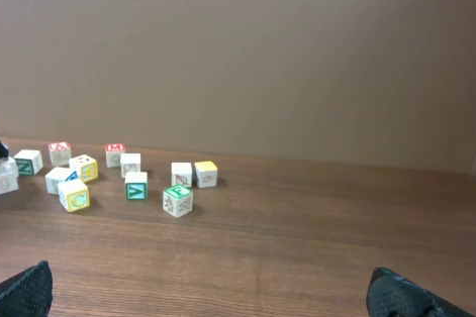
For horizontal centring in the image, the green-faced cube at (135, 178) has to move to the right.
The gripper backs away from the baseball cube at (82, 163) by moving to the right.
